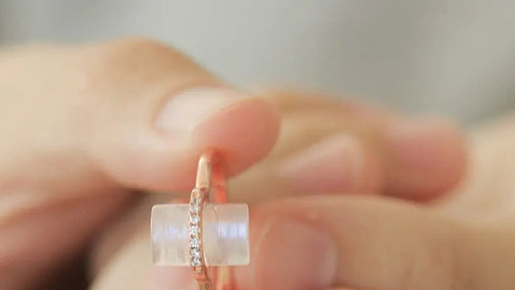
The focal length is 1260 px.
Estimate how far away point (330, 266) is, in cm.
17.1
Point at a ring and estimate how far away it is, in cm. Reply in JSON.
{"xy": [205, 235], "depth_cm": 14.9}
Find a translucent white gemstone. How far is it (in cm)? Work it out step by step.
Location: (214, 235)
Opposite edges: (152, 235), (247, 235)
Apparent size = 247 - 152 = 95 px
Actual size ≈ 1.2 cm
Depth = focal length × actual size / apparent size = 1260 × 1.2 / 95 = 15.9 cm
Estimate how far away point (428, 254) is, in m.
0.172
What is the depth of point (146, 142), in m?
0.165
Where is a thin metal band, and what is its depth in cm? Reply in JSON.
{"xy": [198, 199], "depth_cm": 14.6}
